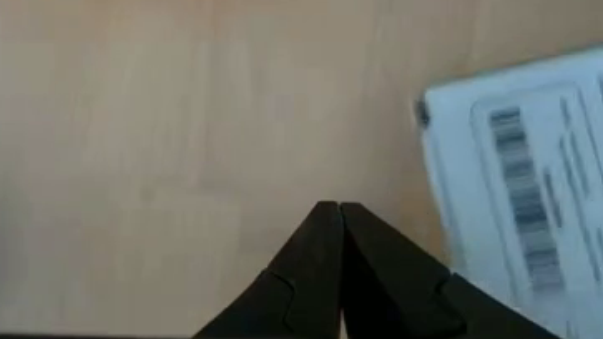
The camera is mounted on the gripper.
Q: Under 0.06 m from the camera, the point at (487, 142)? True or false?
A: False
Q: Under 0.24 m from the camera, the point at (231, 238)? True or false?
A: True
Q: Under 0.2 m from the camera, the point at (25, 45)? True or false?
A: True
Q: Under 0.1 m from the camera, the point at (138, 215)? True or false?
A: False
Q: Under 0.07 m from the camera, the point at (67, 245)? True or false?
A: False
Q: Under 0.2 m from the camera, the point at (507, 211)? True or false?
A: True
